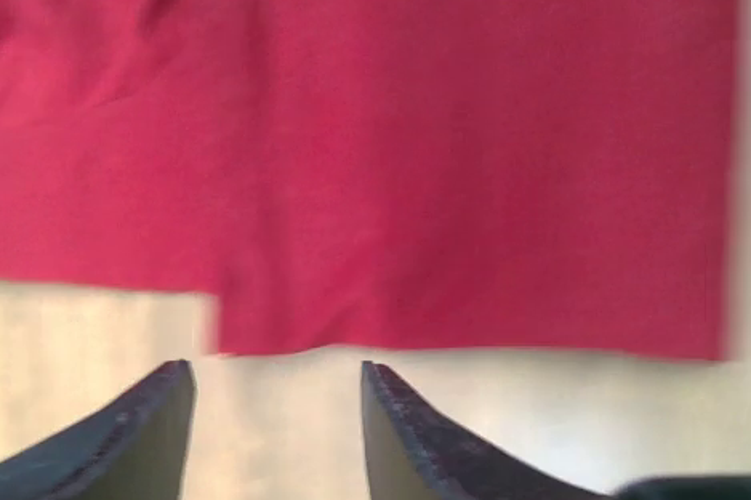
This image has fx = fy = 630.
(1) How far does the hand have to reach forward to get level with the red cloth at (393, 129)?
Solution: 12.9 cm
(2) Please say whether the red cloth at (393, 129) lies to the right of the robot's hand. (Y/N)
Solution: Y
